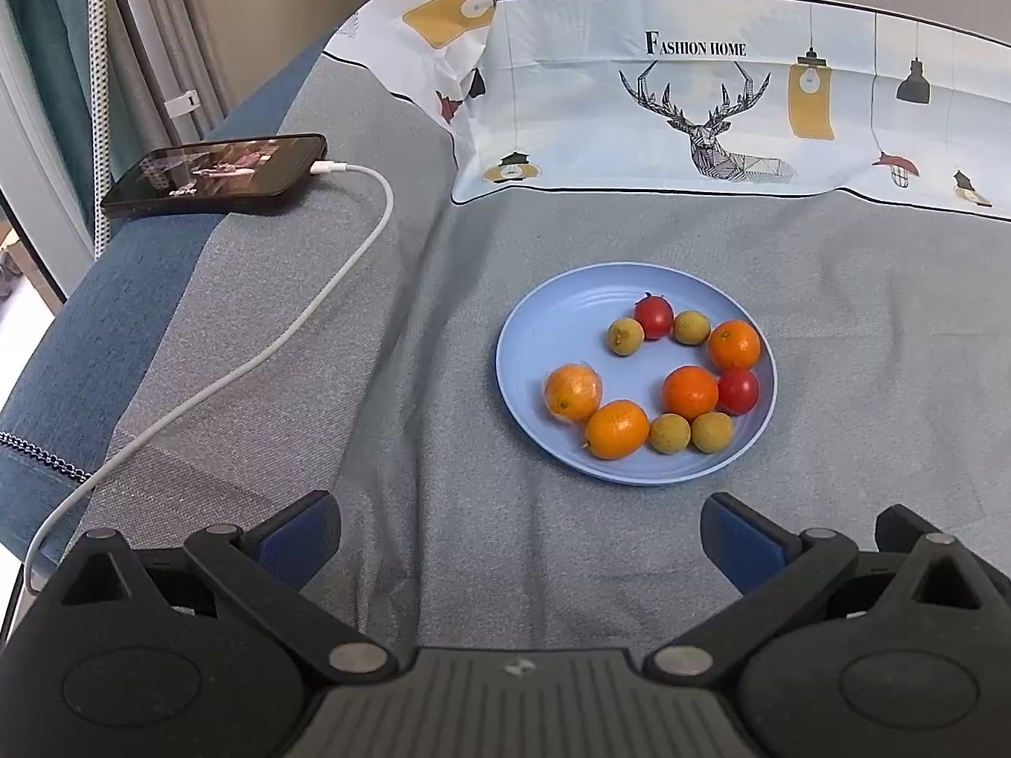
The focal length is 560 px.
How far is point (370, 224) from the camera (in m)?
0.315
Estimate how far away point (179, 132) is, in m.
0.626
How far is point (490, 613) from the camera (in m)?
0.282
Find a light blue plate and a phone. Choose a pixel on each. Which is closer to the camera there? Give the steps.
Light blue plate: pixel (557, 325), depth ≈ 41.6 cm
Phone: pixel (243, 174), depth ≈ 29.5 cm
Comparison: 29.5 < 41.6
Closer to the camera: phone
